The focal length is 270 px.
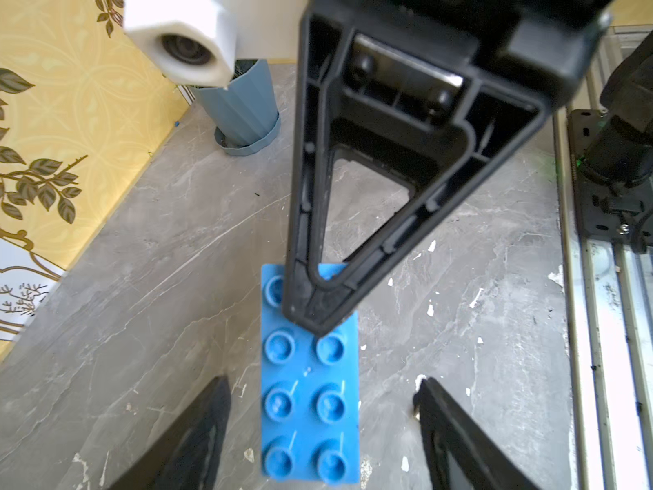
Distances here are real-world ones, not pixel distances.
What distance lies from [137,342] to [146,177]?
0.324 metres

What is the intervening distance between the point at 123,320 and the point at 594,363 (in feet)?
1.839

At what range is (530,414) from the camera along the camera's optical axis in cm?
26.1

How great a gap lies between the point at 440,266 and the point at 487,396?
0.133 meters

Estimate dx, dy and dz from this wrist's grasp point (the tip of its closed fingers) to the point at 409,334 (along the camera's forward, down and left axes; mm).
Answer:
(215, 45, -95)

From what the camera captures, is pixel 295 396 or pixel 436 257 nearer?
pixel 295 396

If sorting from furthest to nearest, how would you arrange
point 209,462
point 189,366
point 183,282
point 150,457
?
point 183,282, point 189,366, point 209,462, point 150,457

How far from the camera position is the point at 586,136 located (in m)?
0.374

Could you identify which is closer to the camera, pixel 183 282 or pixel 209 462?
pixel 209 462

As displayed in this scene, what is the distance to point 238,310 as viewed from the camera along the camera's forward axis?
363mm

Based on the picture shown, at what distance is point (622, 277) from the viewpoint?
301 mm

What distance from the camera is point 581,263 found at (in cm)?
31.6

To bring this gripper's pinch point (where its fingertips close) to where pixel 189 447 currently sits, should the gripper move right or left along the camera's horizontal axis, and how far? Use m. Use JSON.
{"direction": "left", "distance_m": 0.031}

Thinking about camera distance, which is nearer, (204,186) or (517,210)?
(517,210)

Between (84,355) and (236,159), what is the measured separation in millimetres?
368

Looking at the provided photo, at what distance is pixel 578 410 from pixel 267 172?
474 millimetres

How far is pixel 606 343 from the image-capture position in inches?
10.77

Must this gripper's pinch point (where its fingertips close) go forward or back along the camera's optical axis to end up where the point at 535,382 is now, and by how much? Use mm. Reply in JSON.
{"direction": "forward", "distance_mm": 176}

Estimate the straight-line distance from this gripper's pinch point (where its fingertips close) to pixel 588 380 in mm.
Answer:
304

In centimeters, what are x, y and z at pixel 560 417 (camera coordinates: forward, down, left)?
(25.7, 14.5, -20.9)

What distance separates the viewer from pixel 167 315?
1.246ft

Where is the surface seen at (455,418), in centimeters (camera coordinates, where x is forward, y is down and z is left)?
(7.6, 4.3, -3.4)

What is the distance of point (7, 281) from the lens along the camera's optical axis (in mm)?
412

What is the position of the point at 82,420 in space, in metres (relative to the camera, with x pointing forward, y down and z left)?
(0.332, 0.203, 0.303)

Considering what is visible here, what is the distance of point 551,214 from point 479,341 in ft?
0.596

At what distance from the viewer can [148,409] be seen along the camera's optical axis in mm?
324

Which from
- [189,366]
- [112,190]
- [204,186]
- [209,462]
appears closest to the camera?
[209,462]
